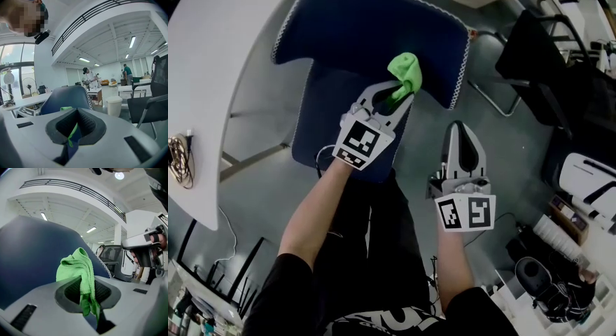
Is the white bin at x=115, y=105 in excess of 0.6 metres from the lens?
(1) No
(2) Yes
2

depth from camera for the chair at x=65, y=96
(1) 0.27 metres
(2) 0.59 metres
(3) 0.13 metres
1

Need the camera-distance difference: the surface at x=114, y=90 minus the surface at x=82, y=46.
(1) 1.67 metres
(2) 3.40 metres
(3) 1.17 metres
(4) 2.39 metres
3

